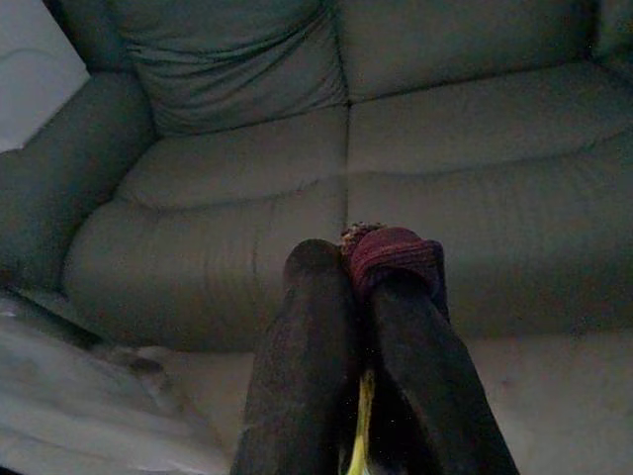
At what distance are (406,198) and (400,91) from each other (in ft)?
1.19

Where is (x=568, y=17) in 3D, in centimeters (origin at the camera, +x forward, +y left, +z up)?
(80.3, -50.0, 44.3)

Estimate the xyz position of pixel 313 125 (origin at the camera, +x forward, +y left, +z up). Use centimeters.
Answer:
(87.8, 1.7, 24.5)

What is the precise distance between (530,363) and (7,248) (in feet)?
3.38

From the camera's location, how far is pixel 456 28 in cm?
82.3

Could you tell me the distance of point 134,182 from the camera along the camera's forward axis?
875mm

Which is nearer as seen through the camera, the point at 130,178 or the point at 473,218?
the point at 473,218

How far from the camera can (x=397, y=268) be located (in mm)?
74

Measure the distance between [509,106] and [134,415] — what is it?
89.9 cm

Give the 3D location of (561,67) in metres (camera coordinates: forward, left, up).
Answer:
(0.819, -0.496, 0.348)

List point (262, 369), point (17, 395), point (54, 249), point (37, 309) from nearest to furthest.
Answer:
point (262, 369) → point (17, 395) → point (54, 249) → point (37, 309)

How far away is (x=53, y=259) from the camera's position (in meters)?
0.72

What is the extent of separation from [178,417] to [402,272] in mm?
1033

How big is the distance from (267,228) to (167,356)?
2.020ft

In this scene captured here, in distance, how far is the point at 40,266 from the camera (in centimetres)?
70.6

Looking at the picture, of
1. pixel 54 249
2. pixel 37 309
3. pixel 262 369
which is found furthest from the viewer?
pixel 37 309

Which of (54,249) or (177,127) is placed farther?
(177,127)

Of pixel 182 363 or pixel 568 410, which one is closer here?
pixel 568 410

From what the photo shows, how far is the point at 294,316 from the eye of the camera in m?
0.07

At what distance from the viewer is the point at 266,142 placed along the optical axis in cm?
86.7

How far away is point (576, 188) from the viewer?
0.56 m

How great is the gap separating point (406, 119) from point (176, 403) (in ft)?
2.80

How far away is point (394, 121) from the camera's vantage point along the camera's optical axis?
0.82 metres
